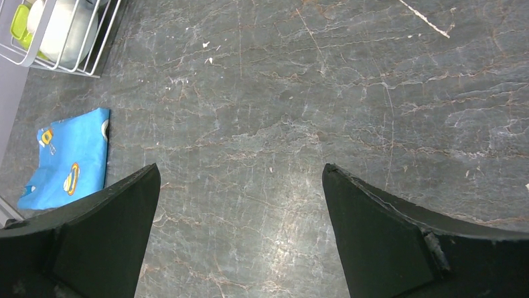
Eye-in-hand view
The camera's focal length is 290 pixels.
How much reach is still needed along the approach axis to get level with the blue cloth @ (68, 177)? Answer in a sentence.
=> Only counting the approach direction, the blue cloth @ (68, 177) is forward of the fingertip plane by 15 centimetres.
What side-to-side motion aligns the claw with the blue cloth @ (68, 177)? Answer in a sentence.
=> Relative to the jaws, the side-to-side position of the blue cloth @ (68, 177) is 27 centimetres left.
